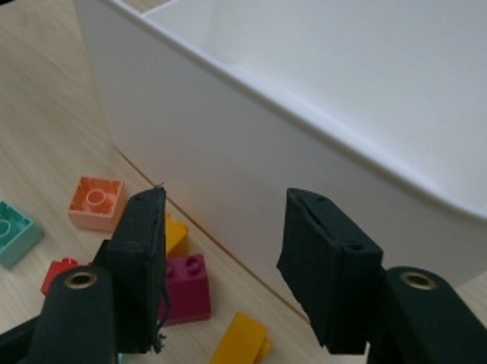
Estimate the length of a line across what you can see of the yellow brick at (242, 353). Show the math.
Physical size ~ 2.4 cm
Endpoints: (219, 342), (259, 362)
Apparent size = sqrt((259 - 219)**2 + (362 - 342)**2) = 45 px
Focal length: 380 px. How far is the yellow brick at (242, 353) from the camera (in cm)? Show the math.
Depth = focal length * physical size / apparent size = 380 * 2.4 / 45 = 20.3 cm
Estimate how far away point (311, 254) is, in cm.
8.1
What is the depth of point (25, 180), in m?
0.291
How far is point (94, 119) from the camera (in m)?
0.331
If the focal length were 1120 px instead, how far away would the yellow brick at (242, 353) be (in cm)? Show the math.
Depth = focal length * physical size / apparent size = 1120 * 2.4 / 45 = 59.7 cm
